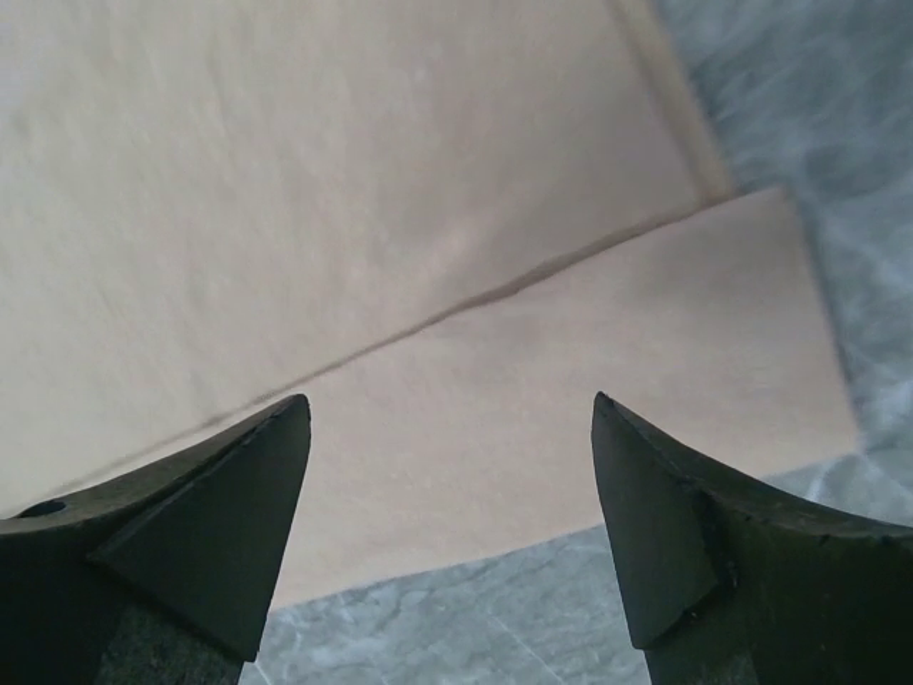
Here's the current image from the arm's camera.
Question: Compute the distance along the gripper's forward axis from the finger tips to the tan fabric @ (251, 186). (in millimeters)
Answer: 80 millimeters.

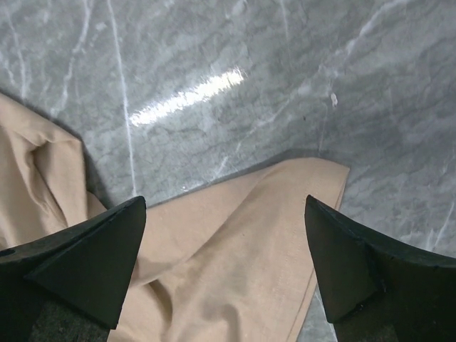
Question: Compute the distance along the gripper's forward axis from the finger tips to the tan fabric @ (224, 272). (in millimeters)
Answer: 6 millimeters.

